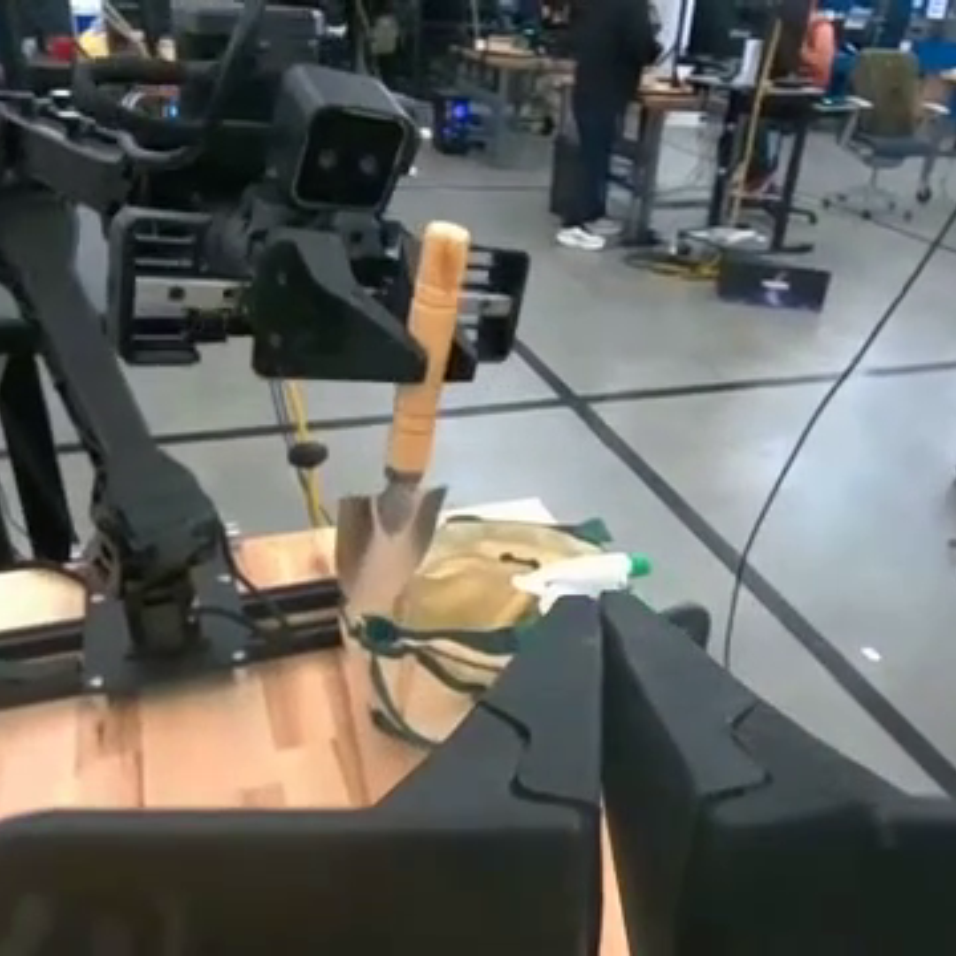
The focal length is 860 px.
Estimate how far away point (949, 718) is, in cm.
195.2
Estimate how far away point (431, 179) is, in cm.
612.1
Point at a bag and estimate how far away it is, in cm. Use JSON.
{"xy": [442, 649], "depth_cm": 58.8}
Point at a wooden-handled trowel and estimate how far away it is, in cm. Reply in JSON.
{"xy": [389, 521], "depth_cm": 35.1}
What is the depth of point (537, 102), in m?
6.610
